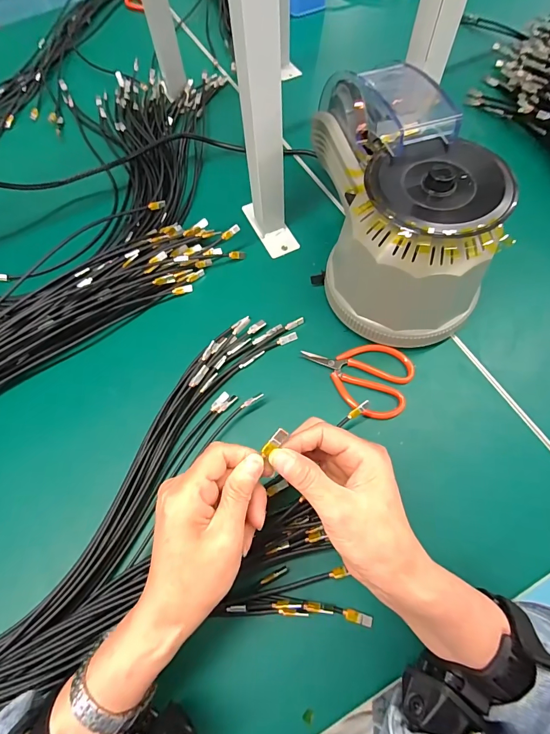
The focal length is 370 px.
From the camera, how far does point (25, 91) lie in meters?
0.628

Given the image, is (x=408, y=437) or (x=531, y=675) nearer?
(x=531, y=675)

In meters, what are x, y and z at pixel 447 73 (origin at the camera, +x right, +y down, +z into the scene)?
(0.291, -0.495, 0.615)

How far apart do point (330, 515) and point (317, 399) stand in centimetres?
16.5

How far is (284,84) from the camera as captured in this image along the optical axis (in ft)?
2.053

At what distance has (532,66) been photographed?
0.554 m

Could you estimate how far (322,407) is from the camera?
0.371 m

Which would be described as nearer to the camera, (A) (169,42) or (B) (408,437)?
(B) (408,437)

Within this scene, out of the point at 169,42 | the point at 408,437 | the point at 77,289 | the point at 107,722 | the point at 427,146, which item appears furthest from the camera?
the point at 169,42

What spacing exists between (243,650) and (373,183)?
1.310 ft

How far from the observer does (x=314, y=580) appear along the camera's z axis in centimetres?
30.0

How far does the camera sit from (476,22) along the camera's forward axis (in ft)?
2.126

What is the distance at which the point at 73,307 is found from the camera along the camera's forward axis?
0.395 meters

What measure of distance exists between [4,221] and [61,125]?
0.674ft

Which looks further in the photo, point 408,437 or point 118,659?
point 408,437

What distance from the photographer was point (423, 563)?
0.740 feet

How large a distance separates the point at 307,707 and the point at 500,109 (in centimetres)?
76.9

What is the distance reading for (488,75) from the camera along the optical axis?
0.594 metres

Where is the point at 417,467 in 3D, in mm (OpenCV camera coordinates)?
(139, 98, 356)

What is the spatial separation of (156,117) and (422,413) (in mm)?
583

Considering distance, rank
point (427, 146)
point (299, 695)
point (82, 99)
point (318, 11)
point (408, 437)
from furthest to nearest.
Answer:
point (318, 11) > point (82, 99) > point (408, 437) > point (427, 146) > point (299, 695)

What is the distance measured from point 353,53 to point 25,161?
0.580m

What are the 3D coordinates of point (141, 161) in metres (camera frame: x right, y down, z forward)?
(-0.188, -0.289, 0.516)
